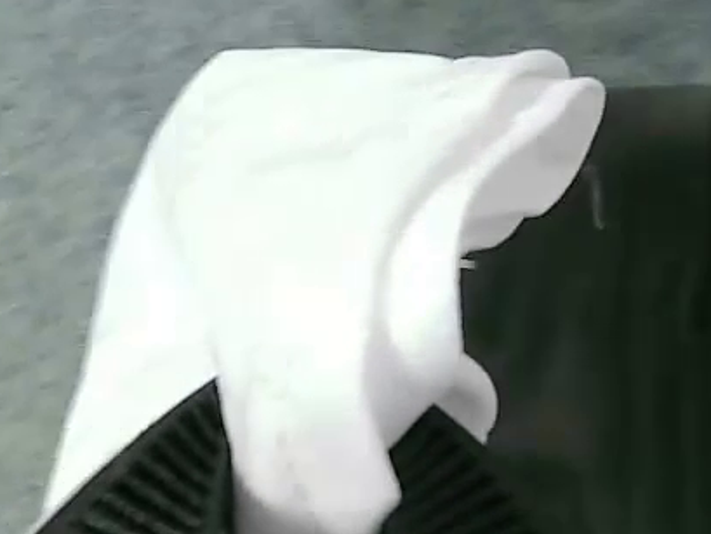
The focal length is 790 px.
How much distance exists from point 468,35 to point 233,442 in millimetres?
225

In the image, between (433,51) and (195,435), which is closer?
(195,435)

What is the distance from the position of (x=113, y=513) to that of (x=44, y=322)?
0.25 metres

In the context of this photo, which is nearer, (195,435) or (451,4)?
(195,435)

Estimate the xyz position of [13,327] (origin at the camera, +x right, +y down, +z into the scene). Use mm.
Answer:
(-143, 25, 331)

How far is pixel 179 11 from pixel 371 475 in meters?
0.28

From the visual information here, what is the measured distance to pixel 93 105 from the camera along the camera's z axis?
336 mm

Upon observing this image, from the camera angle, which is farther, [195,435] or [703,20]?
[703,20]

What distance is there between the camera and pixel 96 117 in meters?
0.34

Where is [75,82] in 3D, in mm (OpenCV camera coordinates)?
(-119, -79, 340)

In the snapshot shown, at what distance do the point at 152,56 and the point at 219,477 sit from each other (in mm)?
265

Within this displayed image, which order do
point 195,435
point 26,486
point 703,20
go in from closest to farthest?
point 195,435, point 703,20, point 26,486

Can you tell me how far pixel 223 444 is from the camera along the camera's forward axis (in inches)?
4.32

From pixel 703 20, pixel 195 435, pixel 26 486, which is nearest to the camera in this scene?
pixel 195 435

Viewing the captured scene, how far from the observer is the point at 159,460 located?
4.05 inches

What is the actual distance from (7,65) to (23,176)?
0.170ft

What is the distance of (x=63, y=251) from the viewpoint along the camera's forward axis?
33.0 centimetres

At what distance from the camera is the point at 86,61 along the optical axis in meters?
0.34

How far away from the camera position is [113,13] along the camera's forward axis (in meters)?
0.34

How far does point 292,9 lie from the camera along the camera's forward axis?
1.046 ft

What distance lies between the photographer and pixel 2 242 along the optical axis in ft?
1.11

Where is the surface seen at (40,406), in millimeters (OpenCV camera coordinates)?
(-128, 57, 322)

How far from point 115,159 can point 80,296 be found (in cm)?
5.9
